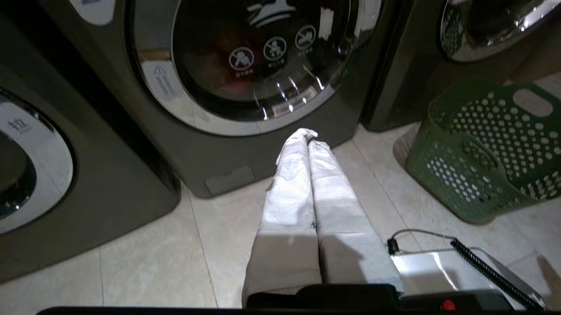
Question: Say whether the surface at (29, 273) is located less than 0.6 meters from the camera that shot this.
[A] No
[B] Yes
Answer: A

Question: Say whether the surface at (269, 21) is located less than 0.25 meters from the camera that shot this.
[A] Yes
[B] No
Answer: B

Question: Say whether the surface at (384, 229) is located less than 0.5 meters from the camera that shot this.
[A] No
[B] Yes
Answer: A

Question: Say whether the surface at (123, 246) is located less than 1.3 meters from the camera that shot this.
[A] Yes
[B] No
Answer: A

